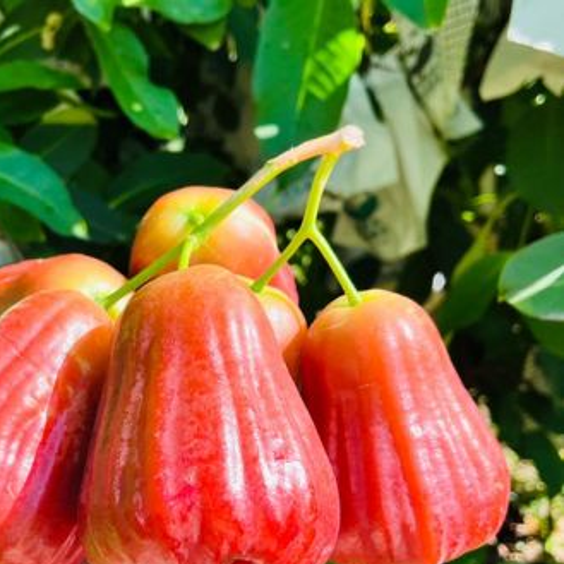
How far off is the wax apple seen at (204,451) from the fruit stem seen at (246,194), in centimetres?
About 8.9cm.
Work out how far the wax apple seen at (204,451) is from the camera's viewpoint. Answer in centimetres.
About 51.3cm.
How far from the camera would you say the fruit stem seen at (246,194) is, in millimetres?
About 549mm.
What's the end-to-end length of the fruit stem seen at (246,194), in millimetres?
About 96mm.
